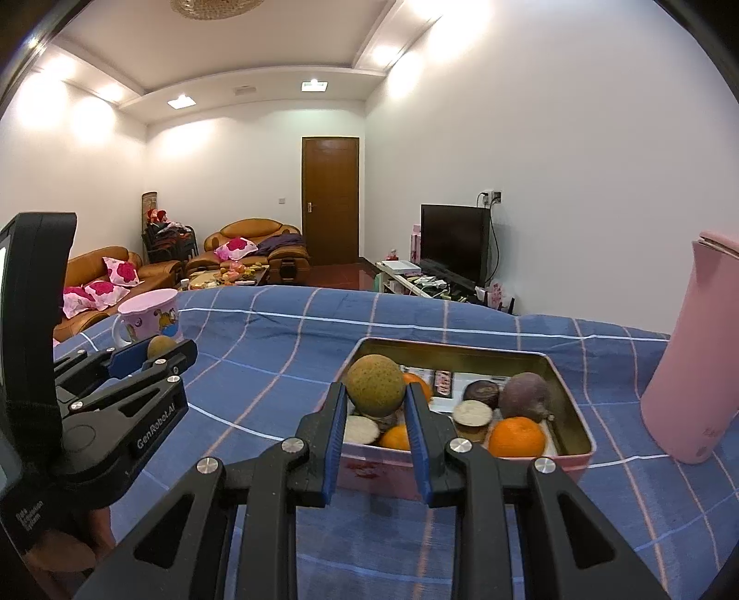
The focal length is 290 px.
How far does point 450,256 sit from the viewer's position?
5.784ft

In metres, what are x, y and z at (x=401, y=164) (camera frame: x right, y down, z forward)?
(0.307, -1.632, 2.705)

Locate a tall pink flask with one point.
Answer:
[688,369]

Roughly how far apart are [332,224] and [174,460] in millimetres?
4348

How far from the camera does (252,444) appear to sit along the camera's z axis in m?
0.206

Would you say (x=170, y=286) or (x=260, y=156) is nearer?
(x=170, y=286)

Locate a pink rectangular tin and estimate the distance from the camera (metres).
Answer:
(570, 416), 0.177 metres

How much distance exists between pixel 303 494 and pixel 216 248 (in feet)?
13.073

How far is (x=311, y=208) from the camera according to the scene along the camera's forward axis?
13.181ft

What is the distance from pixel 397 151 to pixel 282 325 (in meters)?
3.042

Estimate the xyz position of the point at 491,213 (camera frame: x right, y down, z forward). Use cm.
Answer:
(71.7, -63.2, 152.7)

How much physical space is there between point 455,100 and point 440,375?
2.199 m

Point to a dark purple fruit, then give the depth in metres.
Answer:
(526, 396), 0.201 metres

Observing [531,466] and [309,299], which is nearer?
[531,466]

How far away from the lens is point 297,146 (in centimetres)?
361.2

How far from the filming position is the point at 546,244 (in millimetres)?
1161

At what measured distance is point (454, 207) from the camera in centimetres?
163.0

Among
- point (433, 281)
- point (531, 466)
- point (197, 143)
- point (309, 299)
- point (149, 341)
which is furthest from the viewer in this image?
point (197, 143)

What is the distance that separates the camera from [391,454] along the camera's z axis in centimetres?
15.4

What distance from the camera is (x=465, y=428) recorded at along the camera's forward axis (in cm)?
19.6
